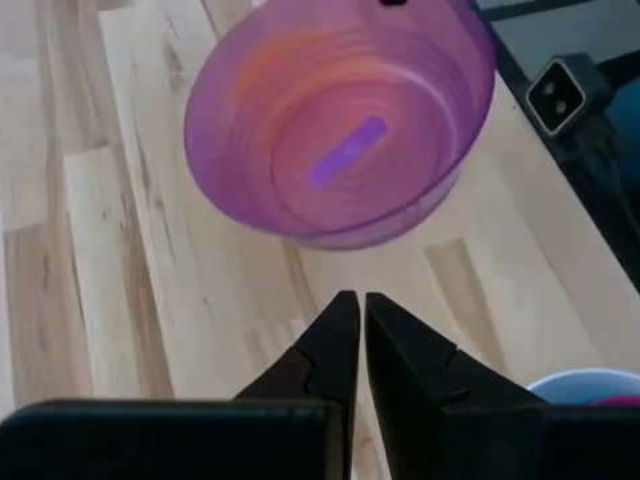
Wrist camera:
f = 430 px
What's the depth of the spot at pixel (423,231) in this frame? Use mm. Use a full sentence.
From the lens, the spot at pixel (423,231) is about 316mm away.

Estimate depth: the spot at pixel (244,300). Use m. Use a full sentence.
From the lens, the spot at pixel (244,300) is about 0.289m away.

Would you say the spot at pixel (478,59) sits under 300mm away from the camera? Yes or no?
Yes

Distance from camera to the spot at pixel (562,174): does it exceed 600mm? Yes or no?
No

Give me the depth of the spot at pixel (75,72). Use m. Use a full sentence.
The distance between the lens and the spot at pixel (75,72) is 0.361m.

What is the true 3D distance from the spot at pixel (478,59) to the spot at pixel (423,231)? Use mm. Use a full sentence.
Measured in 3D, the distance from the spot at pixel (478,59) to the spot at pixel (423,231) is 168mm.

